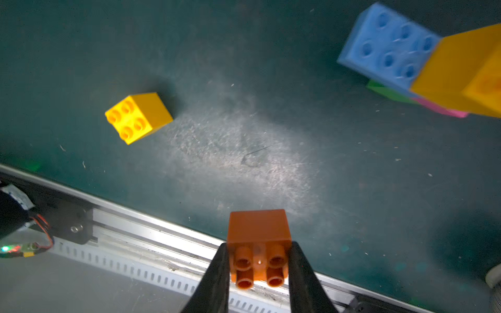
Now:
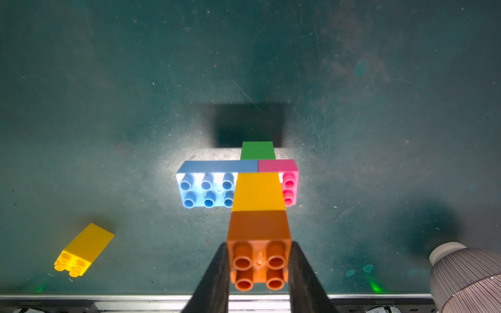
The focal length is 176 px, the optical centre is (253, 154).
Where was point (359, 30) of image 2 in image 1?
out of view
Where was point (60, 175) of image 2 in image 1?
[155, 13]
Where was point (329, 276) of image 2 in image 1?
[379, 262]
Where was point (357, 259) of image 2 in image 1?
[418, 250]
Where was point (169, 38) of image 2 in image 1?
out of view
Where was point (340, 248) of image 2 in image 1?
[410, 230]
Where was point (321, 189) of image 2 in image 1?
[432, 146]
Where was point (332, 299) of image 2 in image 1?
[367, 293]
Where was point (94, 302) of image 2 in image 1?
[93, 207]
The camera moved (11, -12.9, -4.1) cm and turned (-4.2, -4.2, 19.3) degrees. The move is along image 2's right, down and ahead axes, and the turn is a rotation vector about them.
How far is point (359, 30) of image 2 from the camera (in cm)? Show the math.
In image 1: out of view, so can't triangulate
Depth ≈ 15.0 cm
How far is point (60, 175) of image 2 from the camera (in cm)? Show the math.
In image 1: (155, 13)
Lens distortion: small, but non-square pixels can throw off triangulation
Depth ≈ 21.2 cm
